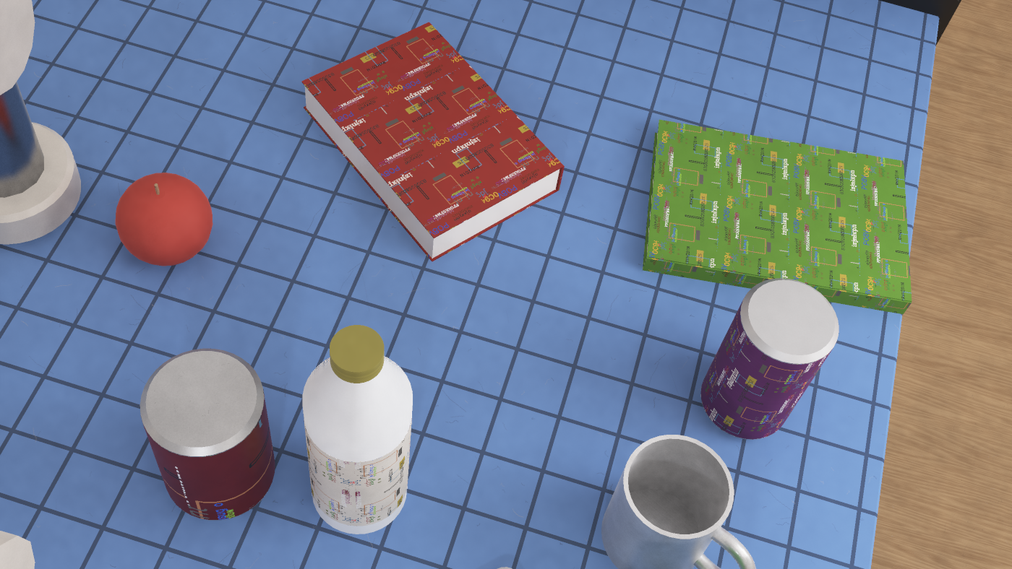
Operator: What distance is the spot at [170, 394] from the camera at?
Robot: The depth is 28.6 inches.
Operator: Tell me: the bottle at [358, 432] or the book at [778, 216], which is nearer the camera?
Robot: Going with the bottle.
Operator: quick check: the can at [768, 357] or the spot at [587, 125] closer to cam?
Robot: The can at [768, 357].
Operator: Kindly provide the distance between the book at [778, 216] and the bottle at [358, 432].
Robot: Looks like 17.1 inches.
Operator: How much larger is the depth of the spot at [430, 144] than that of the spot at [403, 436]?
Robot: 9.3 inches.
Operator: Guess how far the spot at [789, 224] is from the lens.
Robot: The camera is 37.8 inches from the spot at [789, 224].
Operator: From the camera, how far is the spot at [708, 401]?
Robot: That's 34.2 inches.
Operator: I want to know how far the spot at [705, 350] is from the camera.
Robot: Somewhere near 35.8 inches.
